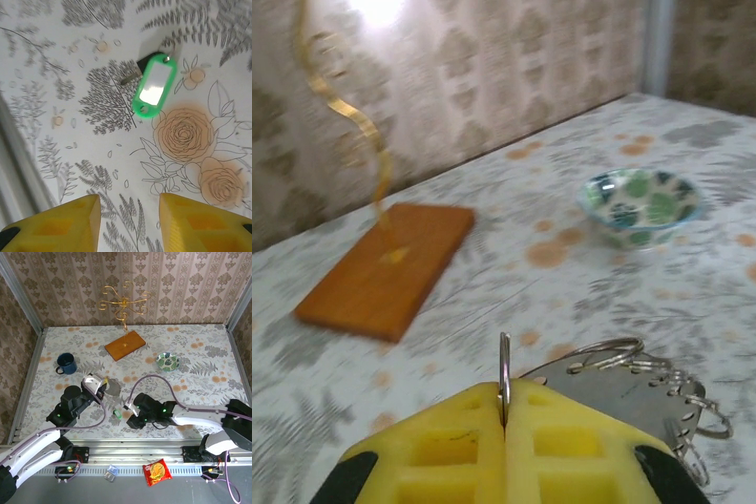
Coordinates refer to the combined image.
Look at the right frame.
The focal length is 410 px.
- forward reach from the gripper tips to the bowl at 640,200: 386 mm
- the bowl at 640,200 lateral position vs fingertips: Right by 162 mm
